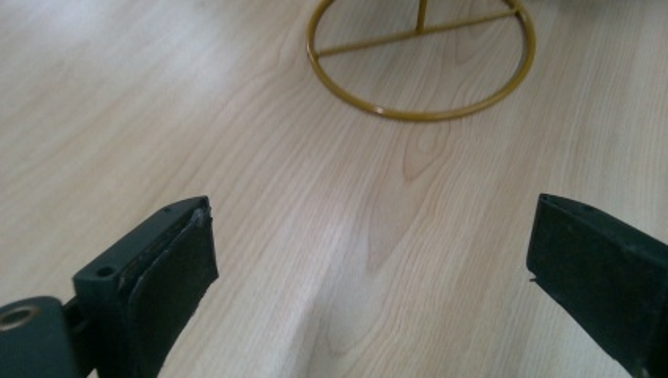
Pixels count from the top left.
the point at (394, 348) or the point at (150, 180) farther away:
The point at (150, 180)
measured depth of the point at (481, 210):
18.5 centimetres
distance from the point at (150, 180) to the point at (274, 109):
9.1 centimetres
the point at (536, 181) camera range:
19.0 centimetres
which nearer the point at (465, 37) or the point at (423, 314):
The point at (423, 314)
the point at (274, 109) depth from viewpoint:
23.1 centimetres
